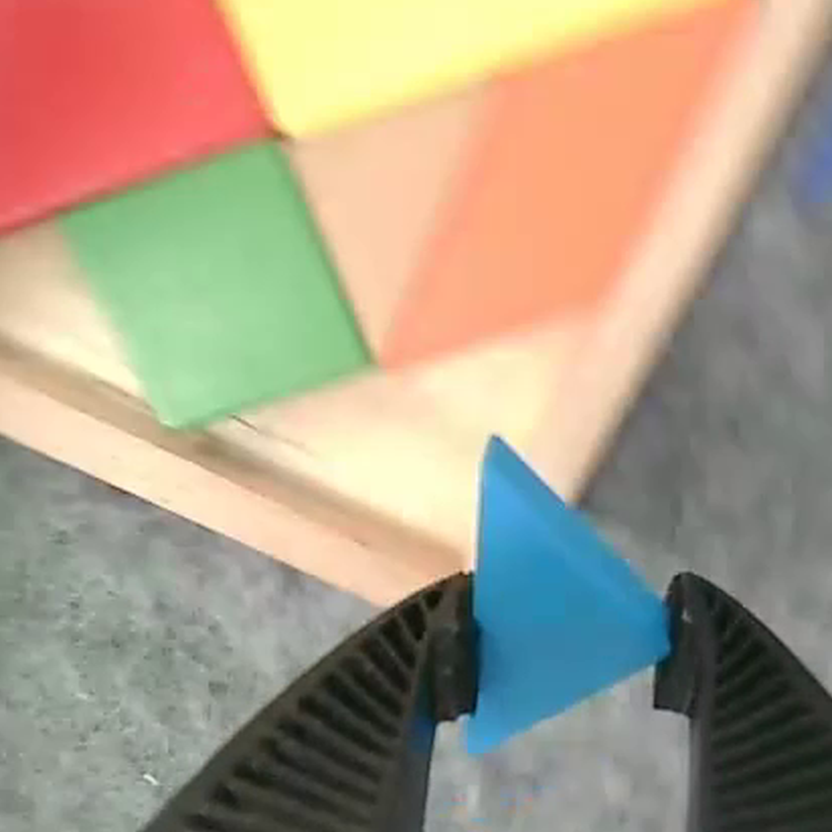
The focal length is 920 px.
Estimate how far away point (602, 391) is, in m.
0.149
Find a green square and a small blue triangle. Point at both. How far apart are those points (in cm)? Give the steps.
Green square: at (207, 264), depth ≈ 14.5 cm
Small blue triangle: at (571, 622), depth ≈ 11.8 cm
Difference across the image ≈ 7.7 cm
Depth difference = 14.5 − 11.8 = 2.7 cm
Straight-line distance = √(difference across the image² + depth difference²) = √(7.7² + 2.7²) = 8.2 cm
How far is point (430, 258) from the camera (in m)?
0.144
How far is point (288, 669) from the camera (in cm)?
17.7
